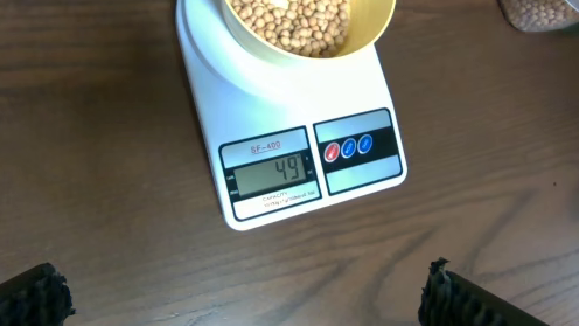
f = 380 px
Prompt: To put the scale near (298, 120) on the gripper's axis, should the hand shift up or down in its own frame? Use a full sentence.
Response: For pointing at the scale near (298, 120), the required vertical shift in the tool frame is down.

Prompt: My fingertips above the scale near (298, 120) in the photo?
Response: No.

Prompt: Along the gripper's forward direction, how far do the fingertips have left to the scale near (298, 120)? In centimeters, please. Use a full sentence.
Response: Along where the gripper points, the separation between its tips and the scale near (298, 120) is 19.1 centimeters.

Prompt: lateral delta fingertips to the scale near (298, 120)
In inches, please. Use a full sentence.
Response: Laterally, the scale near (298, 120) lies away from the gripper tips by 1.4 inches right.

